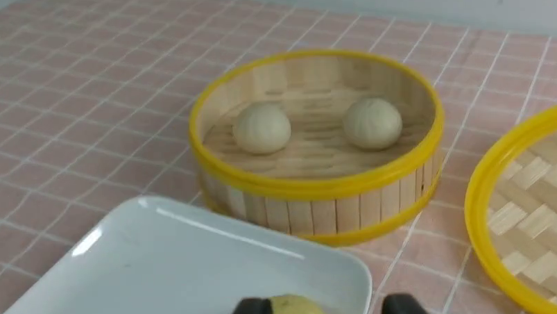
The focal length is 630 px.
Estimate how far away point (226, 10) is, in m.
0.90
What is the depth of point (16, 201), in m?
0.58
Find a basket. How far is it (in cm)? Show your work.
Pixel: (328, 192)
Edge pixels: (191, 147), (438, 147)
Span in the image = 438 − 191 = 247 px
Physical span ≈ 20.1 cm
Depth = focal length × physical span / span in the image = 630 × 20.1 / 247 = 51.3 cm
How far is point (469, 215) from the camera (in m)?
0.51
